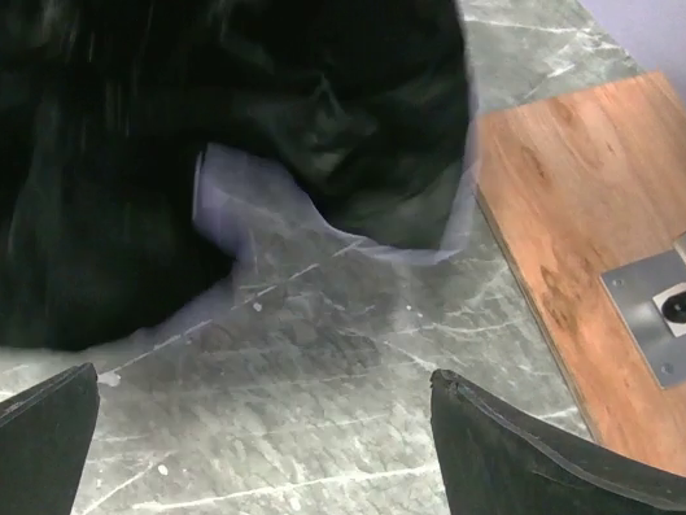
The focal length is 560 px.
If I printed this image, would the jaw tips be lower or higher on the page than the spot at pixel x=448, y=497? higher
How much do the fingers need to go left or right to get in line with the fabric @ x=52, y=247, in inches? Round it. left: 4 inches
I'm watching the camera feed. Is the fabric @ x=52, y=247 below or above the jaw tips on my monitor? above
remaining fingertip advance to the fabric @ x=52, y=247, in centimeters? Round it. ~10 centimeters
